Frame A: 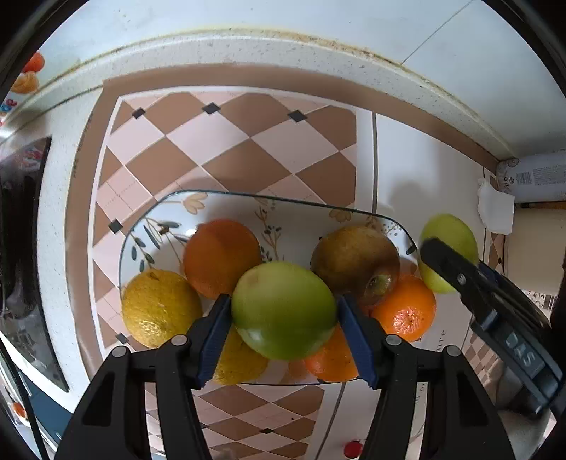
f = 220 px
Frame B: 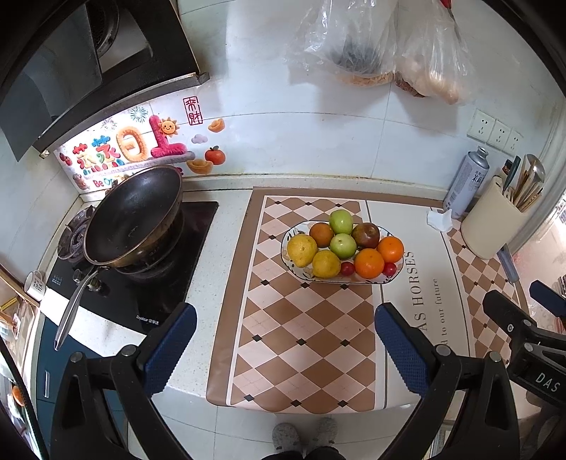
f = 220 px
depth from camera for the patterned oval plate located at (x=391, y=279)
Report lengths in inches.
That's 16 inches.

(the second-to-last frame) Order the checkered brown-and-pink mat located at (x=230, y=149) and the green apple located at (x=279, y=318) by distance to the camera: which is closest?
The nearer one is the green apple.

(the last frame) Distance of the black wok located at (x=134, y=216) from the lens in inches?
It's about 20 inches away.

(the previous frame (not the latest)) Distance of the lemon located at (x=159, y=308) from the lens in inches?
About 4 inches from the camera.

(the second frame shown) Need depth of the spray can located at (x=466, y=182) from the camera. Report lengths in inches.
17 inches.

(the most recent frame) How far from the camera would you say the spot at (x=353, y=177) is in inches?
About 23 inches from the camera.

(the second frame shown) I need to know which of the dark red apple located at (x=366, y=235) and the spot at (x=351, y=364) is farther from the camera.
The dark red apple located at (x=366, y=235), by depth.

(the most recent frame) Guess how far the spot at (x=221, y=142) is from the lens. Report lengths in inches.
That's 20 inches.

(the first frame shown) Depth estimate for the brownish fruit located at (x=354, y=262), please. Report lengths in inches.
It's about 5 inches away.

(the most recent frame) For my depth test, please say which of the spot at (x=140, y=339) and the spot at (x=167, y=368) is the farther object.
The spot at (x=140, y=339) is the farther one.

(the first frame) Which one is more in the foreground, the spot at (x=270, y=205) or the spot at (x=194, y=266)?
The spot at (x=194, y=266) sits closer.

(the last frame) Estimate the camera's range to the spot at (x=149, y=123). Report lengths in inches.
Depth: 18 inches.

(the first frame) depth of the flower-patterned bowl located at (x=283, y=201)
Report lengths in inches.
That's 6 inches.

